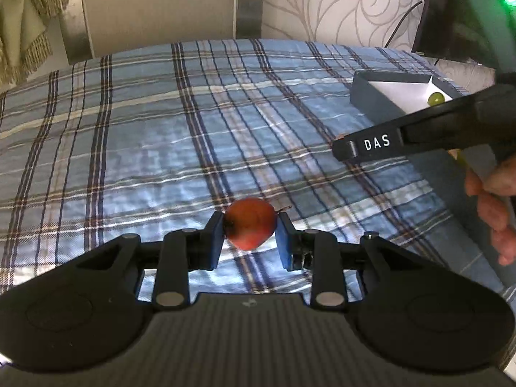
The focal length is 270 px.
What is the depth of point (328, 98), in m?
0.338
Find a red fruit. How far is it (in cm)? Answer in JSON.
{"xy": [249, 227], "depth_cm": 13.7}
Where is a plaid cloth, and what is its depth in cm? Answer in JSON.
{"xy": [142, 145], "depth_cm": 25.1}
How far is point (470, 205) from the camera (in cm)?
17.2
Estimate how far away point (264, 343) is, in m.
0.047
